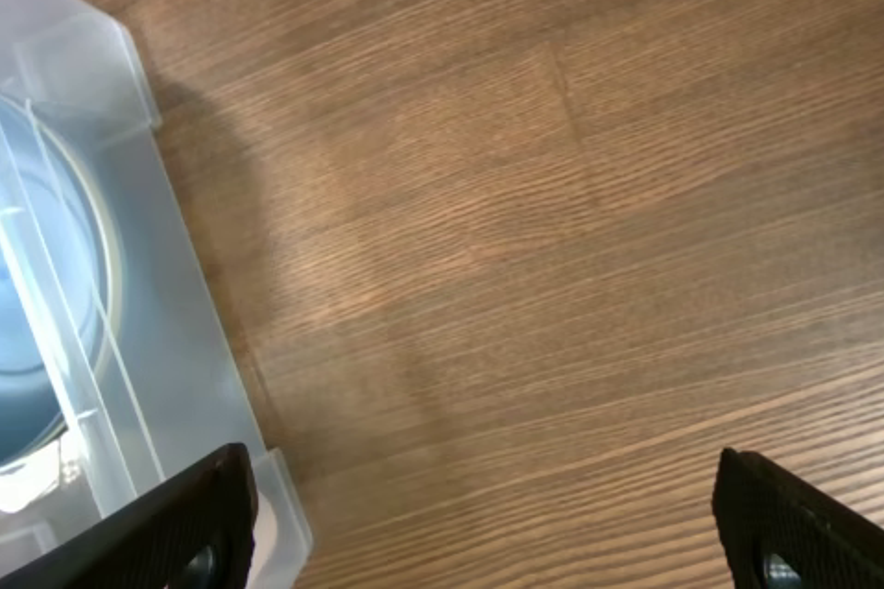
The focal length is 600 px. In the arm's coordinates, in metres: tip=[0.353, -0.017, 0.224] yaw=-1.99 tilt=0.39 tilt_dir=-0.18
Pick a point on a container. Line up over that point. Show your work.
Container: pixel (102, 338)
Where the gripper would land: (544, 299)
Error right in the image ≈ -0.183 m
Error up in the image ≈ -0.009 m
Image right, in the arm's axes = (cos(yaw), sin(yaw)) = (cos(-1.99), sin(-1.99)) = (-0.407, -0.913)
Image up, in the arm's axes = (-sin(yaw), cos(yaw)) = (0.913, -0.407)
Move = error right × image right + error up × image up = -0.183 × (-0.407, -0.913) + (-0.009) × (0.913, -0.407) = (0.066, 0.171) m
Target = tip + move = (0.353, -0.017) + (0.066, 0.171) = (0.419, 0.154) m
Length of the move = √(0.066² + 0.171²) = 0.183 m
Lined up already (within 0.02 m)? 0.183 ≥ 0.02, so no
